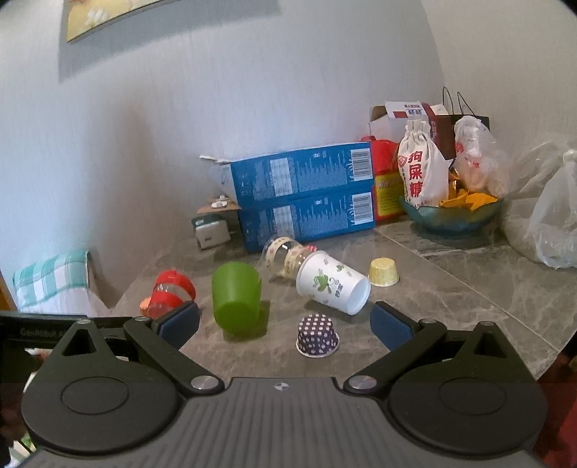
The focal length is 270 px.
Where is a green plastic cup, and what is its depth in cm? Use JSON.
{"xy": [236, 298], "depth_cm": 31.2}
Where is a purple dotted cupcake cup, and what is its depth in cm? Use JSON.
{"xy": [317, 335], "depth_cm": 26.4}
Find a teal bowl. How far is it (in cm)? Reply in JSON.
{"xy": [451, 216], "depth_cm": 42.5}
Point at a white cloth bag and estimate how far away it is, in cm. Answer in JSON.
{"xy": [420, 169], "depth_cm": 46.4}
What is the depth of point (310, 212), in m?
0.576
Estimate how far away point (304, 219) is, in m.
0.580
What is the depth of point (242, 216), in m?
0.557
